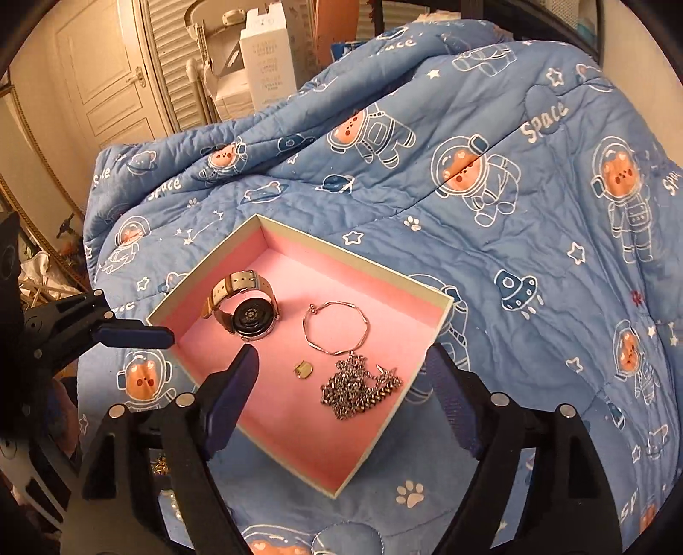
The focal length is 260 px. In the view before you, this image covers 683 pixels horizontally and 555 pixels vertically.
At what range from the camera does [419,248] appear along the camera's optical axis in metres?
0.26

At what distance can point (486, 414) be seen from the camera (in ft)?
0.22

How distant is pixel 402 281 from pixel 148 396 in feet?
0.81

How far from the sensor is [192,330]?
220mm

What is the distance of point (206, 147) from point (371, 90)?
265mm

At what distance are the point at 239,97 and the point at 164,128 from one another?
3.754ft

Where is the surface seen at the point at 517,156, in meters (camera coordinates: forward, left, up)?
(0.206, -0.183, 0.123)

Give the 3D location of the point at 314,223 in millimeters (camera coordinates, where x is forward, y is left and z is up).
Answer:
(300, 31, 60)

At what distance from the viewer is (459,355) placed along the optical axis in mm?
188

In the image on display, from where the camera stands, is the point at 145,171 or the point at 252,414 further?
the point at 145,171

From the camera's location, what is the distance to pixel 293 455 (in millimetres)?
153

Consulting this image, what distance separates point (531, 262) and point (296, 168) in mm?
322

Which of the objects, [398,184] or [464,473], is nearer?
[464,473]

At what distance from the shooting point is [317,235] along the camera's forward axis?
0.950ft

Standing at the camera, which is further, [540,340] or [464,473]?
[540,340]

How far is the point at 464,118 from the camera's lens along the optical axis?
0.22 metres

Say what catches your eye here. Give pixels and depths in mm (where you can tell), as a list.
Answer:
- thin wire bangle (337,327)
- blue astronaut quilt (491,179): 228 mm
- white carton (266,64): 433 mm
- pink-lined box (398,316): 217 mm
- small gold ring (303,368)
- tan strap (244,280): 184 mm

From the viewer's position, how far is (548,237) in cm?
21.5
